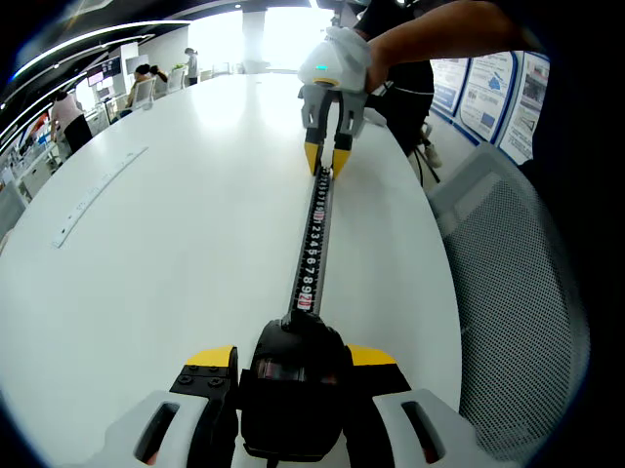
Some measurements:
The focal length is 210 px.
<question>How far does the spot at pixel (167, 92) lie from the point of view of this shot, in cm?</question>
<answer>183.6</answer>
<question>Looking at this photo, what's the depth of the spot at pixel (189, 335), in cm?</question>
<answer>14.3</answer>
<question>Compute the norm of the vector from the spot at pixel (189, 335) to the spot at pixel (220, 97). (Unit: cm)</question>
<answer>84.2</answer>
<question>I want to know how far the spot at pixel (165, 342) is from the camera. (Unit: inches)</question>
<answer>5.3</answer>
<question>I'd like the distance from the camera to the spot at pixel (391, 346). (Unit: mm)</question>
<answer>155</answer>
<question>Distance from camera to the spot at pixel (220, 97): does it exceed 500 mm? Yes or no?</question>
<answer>Yes</answer>
